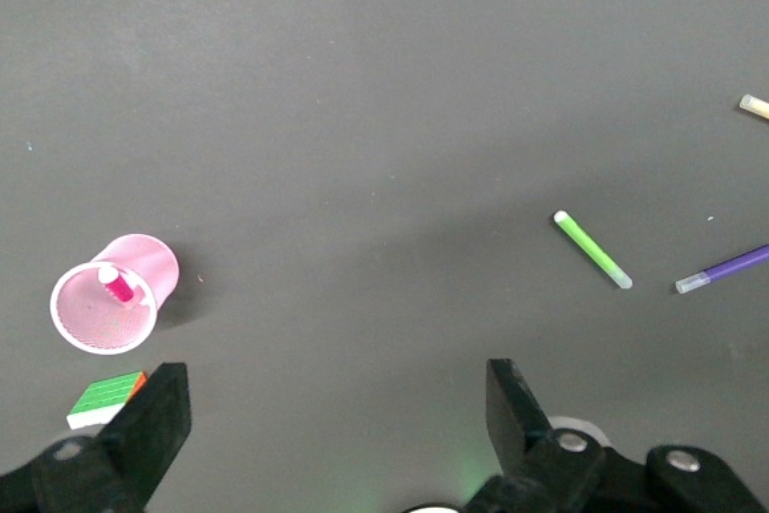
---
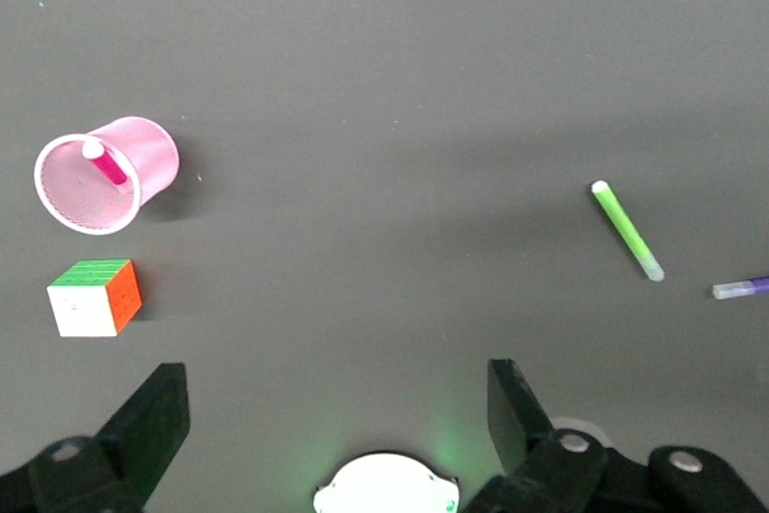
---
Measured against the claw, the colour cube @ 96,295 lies left.
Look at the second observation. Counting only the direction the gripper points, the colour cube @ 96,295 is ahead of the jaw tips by 344 millimetres.
